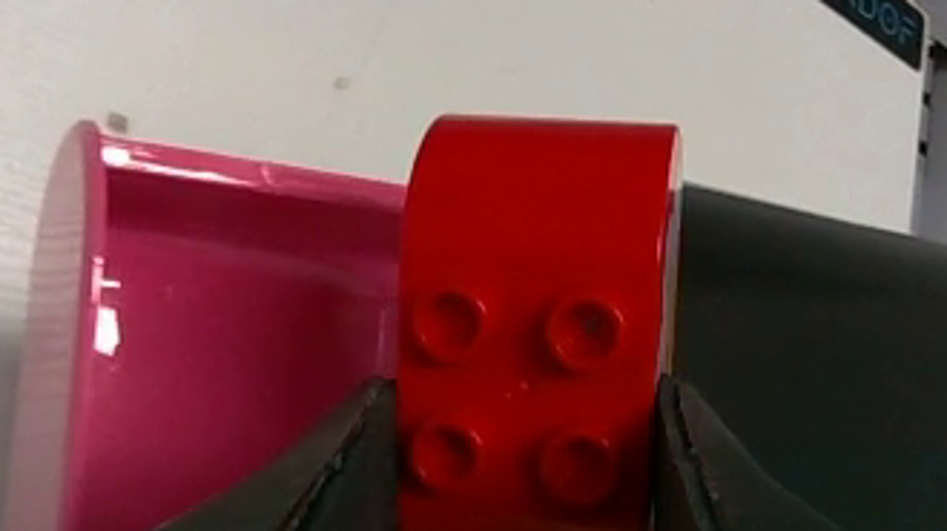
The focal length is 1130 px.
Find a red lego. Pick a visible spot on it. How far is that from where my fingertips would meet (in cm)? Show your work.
Where the fingertips would meet: at (527, 406), depth ≈ 14.9 cm
Red lego: at (538, 222), depth ≈ 14.0 cm
Ahead = object depth - fingertip depth = 14.0 - 14.9 = -0.9 cm
Right of the fingertips ≈ 0.2 cm
Down from the fingertips ≈ -2.4 cm
Distance = sqrt(ahead^2 + right^2 + down^2) = sqrt((-0.9)^2 + 0.2^2 + (-2.4)^2) = 2.6 cm
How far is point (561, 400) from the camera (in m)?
0.138
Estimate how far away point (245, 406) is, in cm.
20.0
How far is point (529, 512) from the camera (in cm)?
13.7
